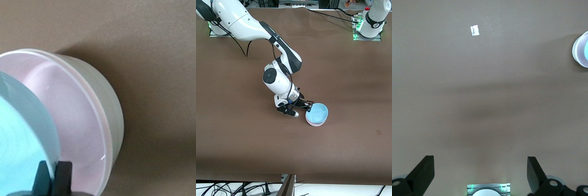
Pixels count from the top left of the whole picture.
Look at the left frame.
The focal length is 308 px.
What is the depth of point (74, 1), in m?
0.234
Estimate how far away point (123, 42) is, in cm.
21.8
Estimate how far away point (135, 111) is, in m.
0.222
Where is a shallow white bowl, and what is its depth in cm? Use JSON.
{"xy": [109, 102], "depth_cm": 20.8}
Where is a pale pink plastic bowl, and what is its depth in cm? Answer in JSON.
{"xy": [71, 116], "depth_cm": 24.1}
